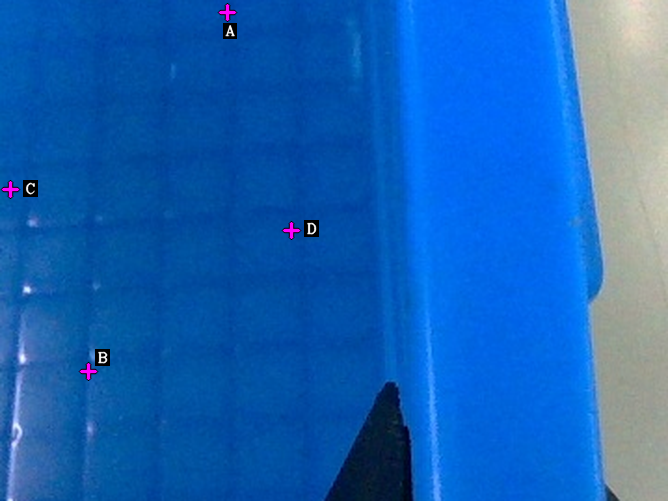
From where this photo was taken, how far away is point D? 0.235 m.
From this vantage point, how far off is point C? 0.247 m.
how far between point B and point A 0.125 m.
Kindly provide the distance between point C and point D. 0.091 m.
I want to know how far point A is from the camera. 0.255 m.
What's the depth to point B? 0.230 m.
